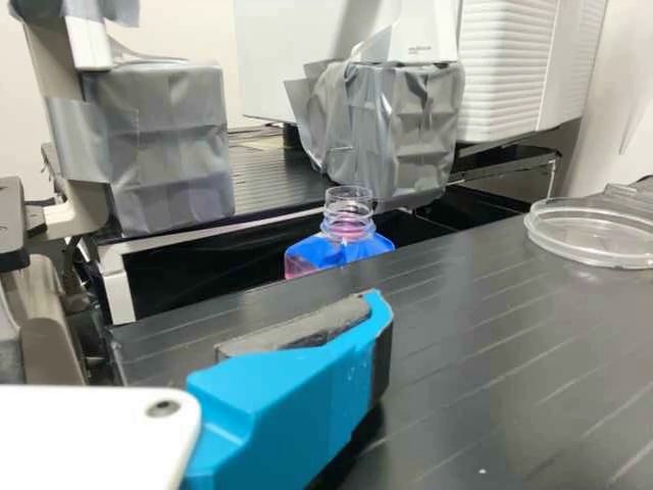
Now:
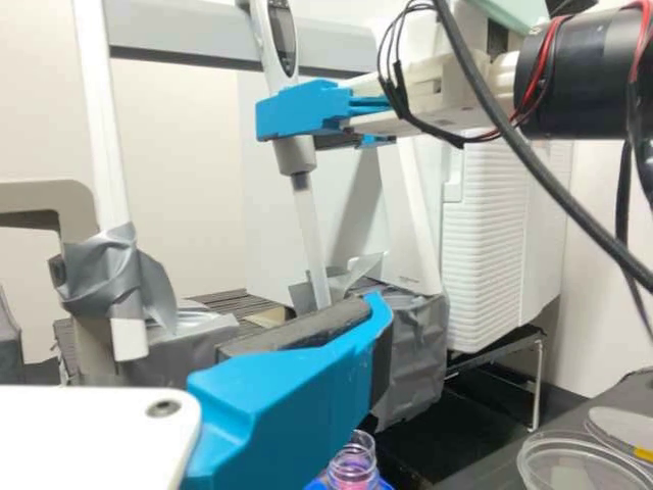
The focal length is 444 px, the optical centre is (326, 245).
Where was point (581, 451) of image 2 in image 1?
[593, 219]
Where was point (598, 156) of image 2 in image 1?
out of view
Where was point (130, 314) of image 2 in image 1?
[87, 15]
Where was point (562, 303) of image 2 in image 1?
[583, 126]
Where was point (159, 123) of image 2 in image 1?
out of view
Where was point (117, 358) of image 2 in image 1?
[77, 65]
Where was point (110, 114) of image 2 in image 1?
out of view
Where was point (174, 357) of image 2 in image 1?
[149, 92]
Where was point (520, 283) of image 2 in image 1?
[544, 78]
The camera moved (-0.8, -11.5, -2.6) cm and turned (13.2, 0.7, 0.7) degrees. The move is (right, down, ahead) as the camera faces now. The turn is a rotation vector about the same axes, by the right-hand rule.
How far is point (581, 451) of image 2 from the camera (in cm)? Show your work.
Match in image 1: (593, 219)
Lens distortion: small
Corrected for the turn = (593, 219) rotated by (-13.2, -0.7, -0.7) degrees = (589, 319)
Disparity in y = 319 - 451 = -132 px
Pixels from centre = 319 - 245 = 74 px
Depth = (focal length * move down - pixels from centre * move ahead) / disparity = (444 * (-11.5) - 74 * (-2.6)) / (-132) = (-5106 - (-192.4)) / (-132) = -4913.6 / (-132) = 37.2 cm
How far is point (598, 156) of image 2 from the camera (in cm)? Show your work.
Match in image 1: out of view, so can't triangulate
Estimated depth ~ 65.2 cm
